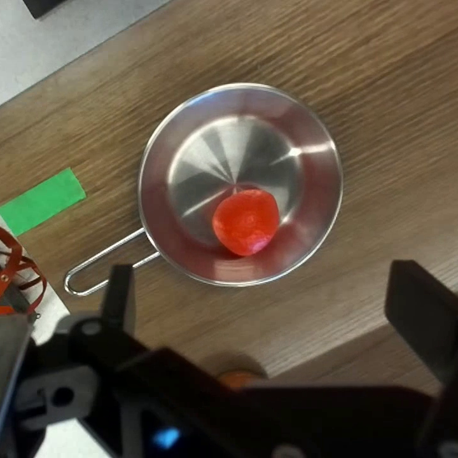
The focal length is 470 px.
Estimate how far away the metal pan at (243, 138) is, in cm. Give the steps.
Real size ≈ 13.4 cm
Opposite edges: (140, 170), (297, 266)
Apparent size = √((297 - 140)² + (266 - 170)²) = 184 px
Depth = focal length × real size / apparent size = 470 × 13.4 / 184 = 34.2 cm
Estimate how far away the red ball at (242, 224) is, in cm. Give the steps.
Real size ≈ 4.9 cm
Opposite edges: (217, 237), (277, 207)
Apparent size = √((277 - 217)² + (237 - 207)²) = 67 px
Depth = focal length × real size / apparent size = 470 × 4.9 / 67 = 34.4 cm
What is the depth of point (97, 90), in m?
0.323
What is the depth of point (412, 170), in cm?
34.8
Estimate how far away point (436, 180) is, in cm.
35.1
